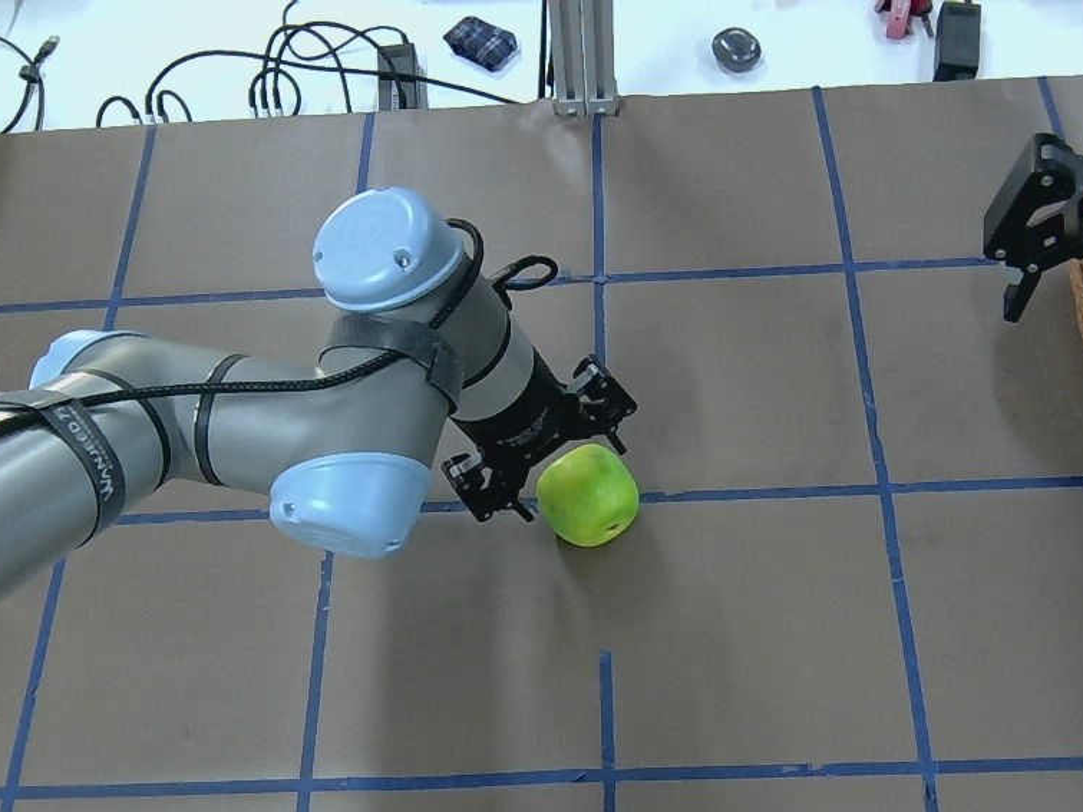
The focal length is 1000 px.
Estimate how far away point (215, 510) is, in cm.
90.4
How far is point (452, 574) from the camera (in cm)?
86.4
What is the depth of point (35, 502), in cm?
43.4
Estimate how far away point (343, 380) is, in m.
0.53
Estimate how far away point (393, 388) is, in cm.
52.6
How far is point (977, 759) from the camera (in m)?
0.78
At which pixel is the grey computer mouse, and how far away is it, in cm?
(736, 49), 118.9 cm
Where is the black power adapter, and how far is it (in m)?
(958, 25), 1.174 m
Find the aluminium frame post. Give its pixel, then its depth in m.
(581, 33), 0.974 m
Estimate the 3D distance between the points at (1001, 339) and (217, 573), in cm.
74.2
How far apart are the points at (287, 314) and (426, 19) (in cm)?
51.0
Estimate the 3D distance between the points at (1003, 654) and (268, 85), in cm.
100.7
